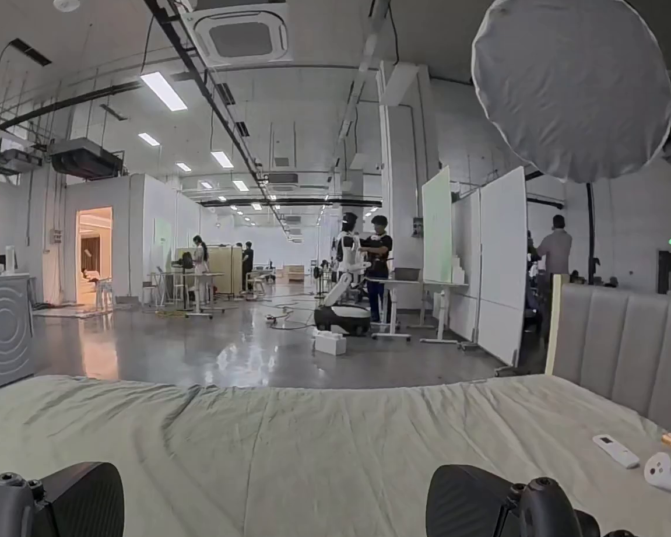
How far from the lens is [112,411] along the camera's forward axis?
64.6cm

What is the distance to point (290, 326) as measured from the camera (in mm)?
4582

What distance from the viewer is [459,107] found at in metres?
6.753

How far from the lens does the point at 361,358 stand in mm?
3124

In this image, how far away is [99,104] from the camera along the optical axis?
5.346 metres

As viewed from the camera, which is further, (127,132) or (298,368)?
(127,132)

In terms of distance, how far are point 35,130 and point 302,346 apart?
725.9cm

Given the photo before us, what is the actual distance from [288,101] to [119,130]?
3.824 meters

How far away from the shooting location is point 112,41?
3.822 m

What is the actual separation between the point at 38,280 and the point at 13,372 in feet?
17.181

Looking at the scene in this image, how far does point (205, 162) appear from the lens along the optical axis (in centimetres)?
748.3

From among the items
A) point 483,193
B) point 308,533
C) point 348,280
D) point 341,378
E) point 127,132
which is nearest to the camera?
point 308,533

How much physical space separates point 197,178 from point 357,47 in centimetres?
481.7

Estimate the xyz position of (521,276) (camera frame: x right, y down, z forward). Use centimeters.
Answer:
(159.5, 2.0, 260.0)

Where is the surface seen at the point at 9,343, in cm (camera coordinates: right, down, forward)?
(-230.2, 45.7, 152.4)

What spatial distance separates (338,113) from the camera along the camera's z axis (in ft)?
23.025

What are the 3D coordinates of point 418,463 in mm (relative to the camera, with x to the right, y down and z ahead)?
(177, 371, 564)

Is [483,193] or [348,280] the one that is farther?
[348,280]

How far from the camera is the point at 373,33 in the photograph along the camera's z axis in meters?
4.017

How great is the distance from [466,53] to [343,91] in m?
2.612

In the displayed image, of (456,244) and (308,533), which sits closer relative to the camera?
(308,533)

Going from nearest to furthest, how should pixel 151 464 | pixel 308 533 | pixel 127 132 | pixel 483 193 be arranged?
pixel 308 533 < pixel 151 464 < pixel 483 193 < pixel 127 132

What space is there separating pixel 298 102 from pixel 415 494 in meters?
7.418
